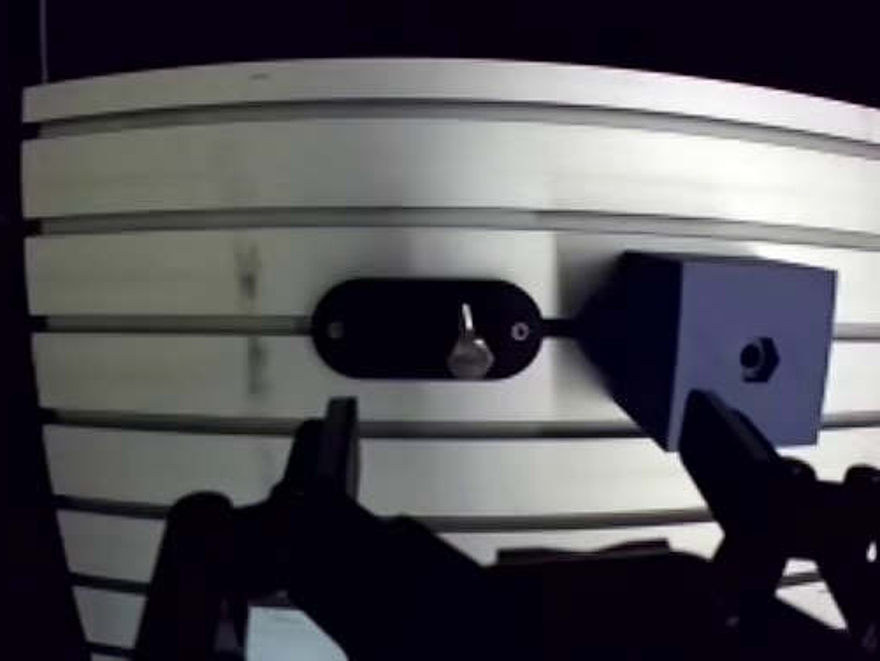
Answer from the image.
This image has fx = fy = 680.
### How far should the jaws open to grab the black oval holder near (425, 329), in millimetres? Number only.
44

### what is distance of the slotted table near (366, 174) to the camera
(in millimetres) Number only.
298

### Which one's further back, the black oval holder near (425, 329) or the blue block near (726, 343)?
black oval holder

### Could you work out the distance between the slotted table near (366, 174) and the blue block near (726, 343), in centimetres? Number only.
17.1

